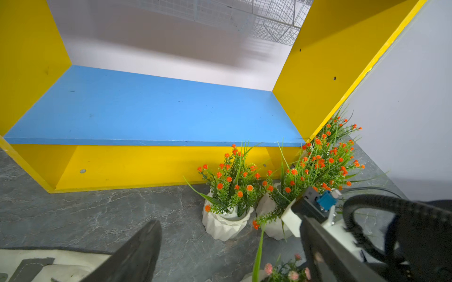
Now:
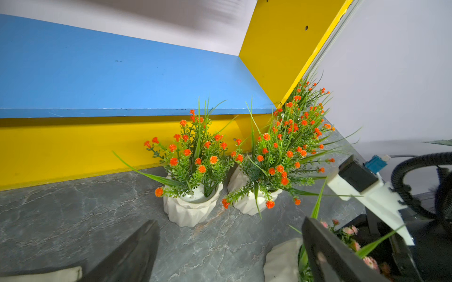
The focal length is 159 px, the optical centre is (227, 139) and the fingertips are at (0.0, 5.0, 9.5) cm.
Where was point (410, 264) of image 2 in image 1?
out of view
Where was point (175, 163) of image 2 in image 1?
[221, 187]
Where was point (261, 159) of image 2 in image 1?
[288, 190]
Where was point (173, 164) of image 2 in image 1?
[219, 188]
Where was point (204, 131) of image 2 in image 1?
[242, 163]
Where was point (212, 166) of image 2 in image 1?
[247, 192]
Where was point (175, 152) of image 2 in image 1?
[220, 178]
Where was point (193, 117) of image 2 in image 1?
[234, 151]
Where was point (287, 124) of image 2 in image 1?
[315, 159]
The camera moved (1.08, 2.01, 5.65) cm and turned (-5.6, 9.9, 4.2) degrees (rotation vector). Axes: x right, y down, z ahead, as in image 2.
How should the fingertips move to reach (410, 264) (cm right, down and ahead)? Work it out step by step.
In image 1: out of view, so can't triangulate
Depth: about 15.3 cm
Right of the camera: about 17.8 cm
Down from the camera: about 11.5 cm
From the fingertips = (right, down, depth) - fingertips = (17.8, 11.5, 15.3) - (0.0, 5.0, 9.5) = (17.8, 6.5, 5.8) cm
Between the fingers? no
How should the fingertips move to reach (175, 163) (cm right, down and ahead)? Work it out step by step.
In image 1: (221, 187)
Lens distortion: small
Without the rotation = (221, 187) rotated by (5.6, -9.9, -4.2) degrees = (197, 173)
Parallax in x = 197 - 175 = 22 px
Pixels from centre = 197 - 227 = -30 px
Depth = (focal length * move right - pixels from centre * move ahead) / parallax = (159 * 1.08 - (-30) * 5.65) / 22 = (171.72 - (-169.5)) / 22 = 341.22 / 22 = 15.5 cm
Right of the camera: about -5.0 cm
Down from the camera: about 2.2 cm
From the fingertips = (right, down, depth) - fingertips = (-5.0, 2.2, 15.5) - (0.0, 5.0, 9.5) = (-5.0, -2.8, 6.0) cm
Between the fingers? no
